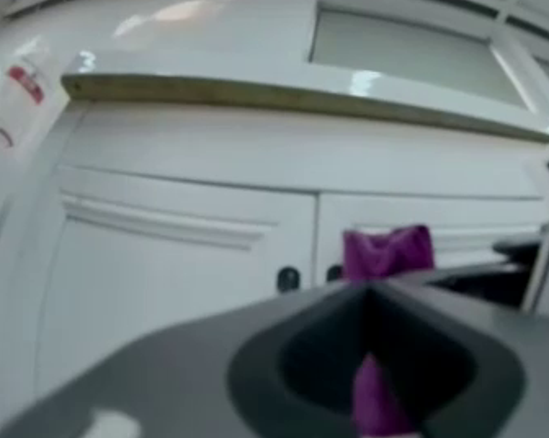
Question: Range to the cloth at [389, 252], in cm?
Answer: 14.3

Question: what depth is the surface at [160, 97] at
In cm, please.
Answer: 26.2

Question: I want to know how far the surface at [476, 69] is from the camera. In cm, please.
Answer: 113.1

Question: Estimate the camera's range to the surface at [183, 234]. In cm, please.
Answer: 21.8

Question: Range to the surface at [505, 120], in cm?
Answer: 19.4

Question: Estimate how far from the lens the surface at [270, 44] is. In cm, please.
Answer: 106.2

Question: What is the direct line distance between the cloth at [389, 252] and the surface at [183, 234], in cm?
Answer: 16.3

